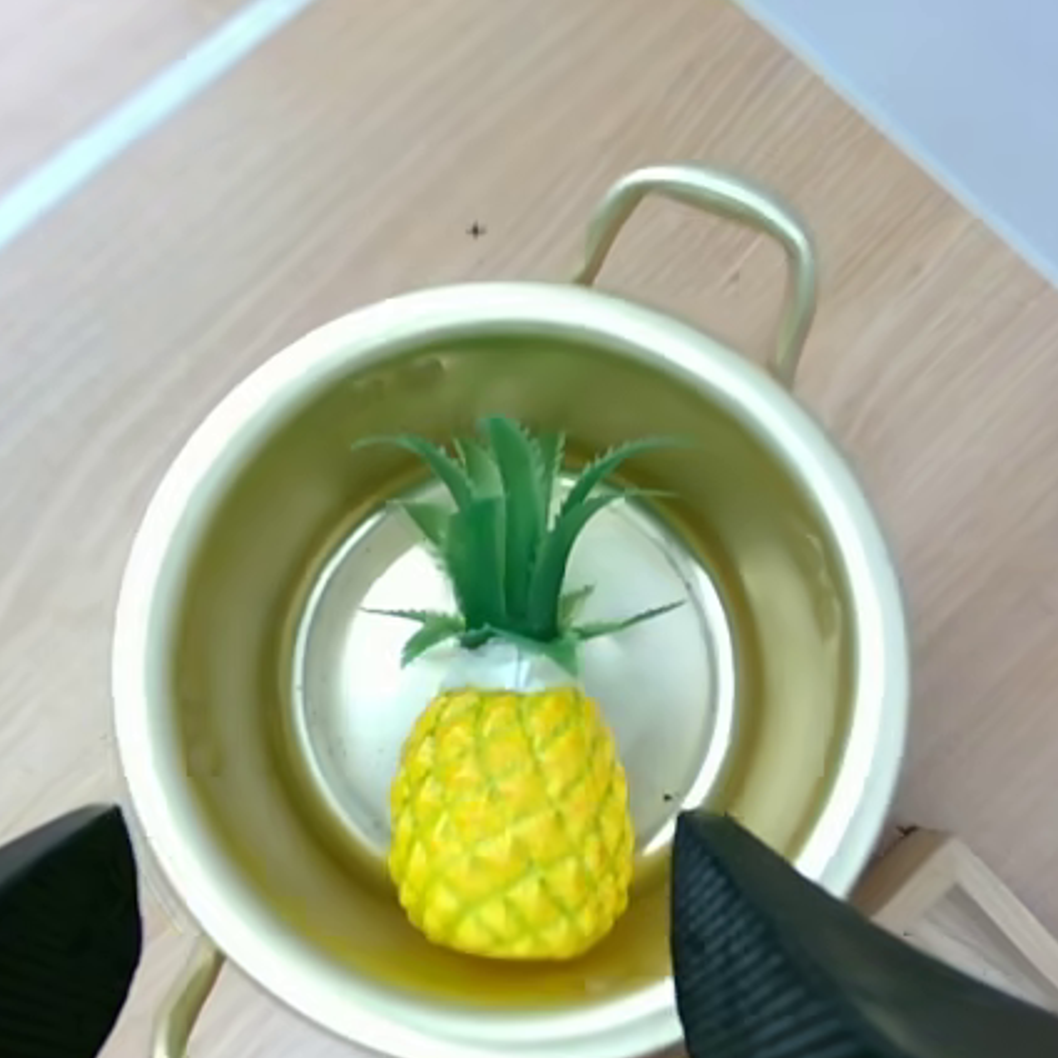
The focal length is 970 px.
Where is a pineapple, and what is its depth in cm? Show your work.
Position in the image: (509, 800)
Edge pixels: (517, 957), (532, 436)
Apparent size = √((532 - 517)² + (957 - 436)²) = 521 px
Real size ≈ 11.6 cm
Distance from the camera = focal length × real size / apparent size = 970 × 11.6 / 521 = 21.6 cm
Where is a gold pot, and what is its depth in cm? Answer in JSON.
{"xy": [265, 703], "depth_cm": 25.0}
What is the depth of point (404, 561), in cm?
27.1
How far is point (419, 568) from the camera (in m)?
0.271
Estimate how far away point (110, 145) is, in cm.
30.5
